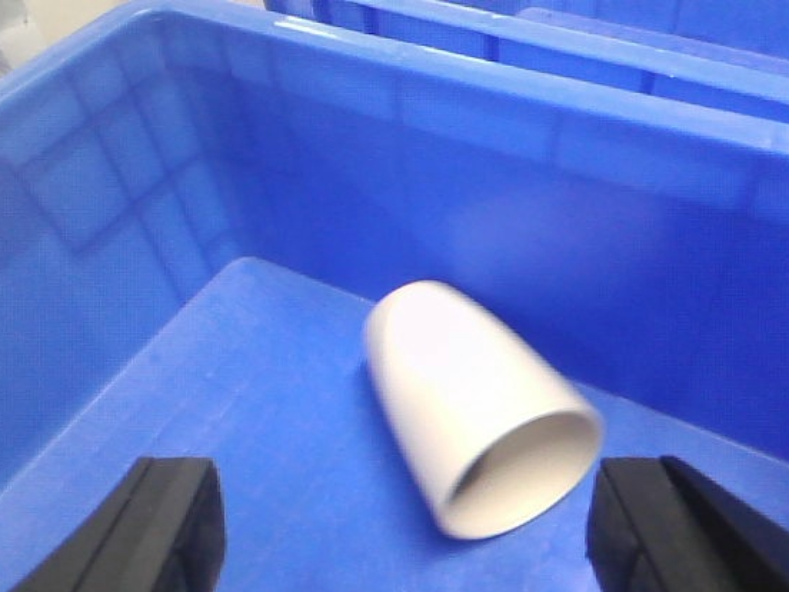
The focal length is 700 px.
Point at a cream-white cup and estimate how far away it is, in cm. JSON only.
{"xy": [499, 436], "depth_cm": 26.0}
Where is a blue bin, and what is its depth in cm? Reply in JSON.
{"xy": [189, 196], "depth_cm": 36.9}
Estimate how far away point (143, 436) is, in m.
0.354
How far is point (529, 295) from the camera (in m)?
0.325
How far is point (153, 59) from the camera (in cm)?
32.3
